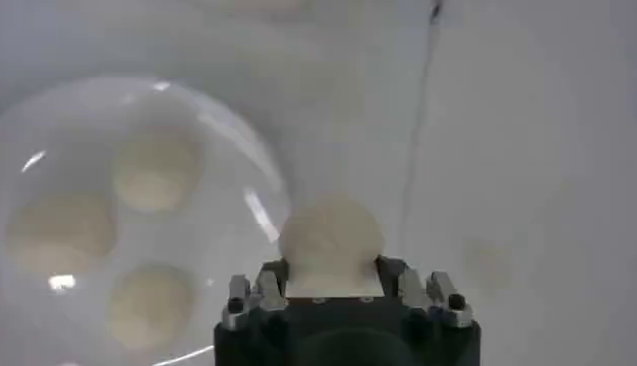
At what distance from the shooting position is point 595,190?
0.29 metres

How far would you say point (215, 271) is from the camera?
381 millimetres

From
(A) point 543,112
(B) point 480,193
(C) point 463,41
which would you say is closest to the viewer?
(A) point 543,112

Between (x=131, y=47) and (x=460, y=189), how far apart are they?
41.5 cm

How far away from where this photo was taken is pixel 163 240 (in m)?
0.36

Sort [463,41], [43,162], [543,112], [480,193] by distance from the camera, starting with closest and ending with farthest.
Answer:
[43,162] → [543,112] → [480,193] → [463,41]

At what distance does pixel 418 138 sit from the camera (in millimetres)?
511

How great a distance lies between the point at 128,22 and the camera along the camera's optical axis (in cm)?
34.6

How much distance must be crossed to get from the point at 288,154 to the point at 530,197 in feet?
0.91

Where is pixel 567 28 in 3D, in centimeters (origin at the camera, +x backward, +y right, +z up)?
(-34.6, 26.1, 16.2)

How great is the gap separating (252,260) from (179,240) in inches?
3.41

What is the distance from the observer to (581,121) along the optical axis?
0.31 meters

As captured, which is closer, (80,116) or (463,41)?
(80,116)

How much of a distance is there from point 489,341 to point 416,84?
0.36m

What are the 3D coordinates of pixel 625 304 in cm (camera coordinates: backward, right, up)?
(-25.9, 24.4, -9.6)

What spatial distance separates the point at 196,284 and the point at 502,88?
0.43 metres

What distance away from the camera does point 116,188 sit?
1.109 feet

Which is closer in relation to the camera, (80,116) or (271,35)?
(80,116)

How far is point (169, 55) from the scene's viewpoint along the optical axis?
1.190 ft

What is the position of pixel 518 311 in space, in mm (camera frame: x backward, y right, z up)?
(-330, 202, -130)

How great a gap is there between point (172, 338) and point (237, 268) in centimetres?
10.0

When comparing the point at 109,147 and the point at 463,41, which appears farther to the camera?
the point at 463,41

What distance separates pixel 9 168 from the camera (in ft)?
0.97
